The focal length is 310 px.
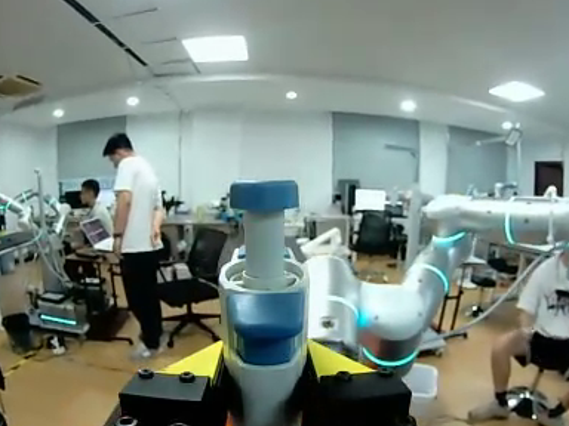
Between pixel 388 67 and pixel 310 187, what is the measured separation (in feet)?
8.72

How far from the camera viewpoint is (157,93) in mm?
3988

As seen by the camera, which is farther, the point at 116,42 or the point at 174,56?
the point at 174,56

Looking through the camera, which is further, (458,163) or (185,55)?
(458,163)

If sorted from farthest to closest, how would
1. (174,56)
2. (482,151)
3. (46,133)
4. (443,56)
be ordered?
(482,151)
(46,133)
(174,56)
(443,56)

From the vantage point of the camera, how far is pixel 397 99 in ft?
13.93

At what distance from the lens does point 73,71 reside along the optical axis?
8.959 feet

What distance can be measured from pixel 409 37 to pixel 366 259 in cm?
351.9

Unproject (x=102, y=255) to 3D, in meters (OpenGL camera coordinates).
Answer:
(-1.354, -0.309, -2.065)

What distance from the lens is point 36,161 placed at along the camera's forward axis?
4.53m

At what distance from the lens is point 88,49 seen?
2291mm

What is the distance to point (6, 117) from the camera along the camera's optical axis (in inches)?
130.77

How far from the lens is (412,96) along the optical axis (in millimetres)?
3991

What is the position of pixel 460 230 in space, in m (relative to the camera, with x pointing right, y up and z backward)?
(0.424, -0.037, -0.676)

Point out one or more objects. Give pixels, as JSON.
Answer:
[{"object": "pipette", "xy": [263, 301]}]

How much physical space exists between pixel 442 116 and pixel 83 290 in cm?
582.0

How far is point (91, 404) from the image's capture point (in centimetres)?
136.6

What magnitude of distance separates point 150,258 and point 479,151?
6.32 m
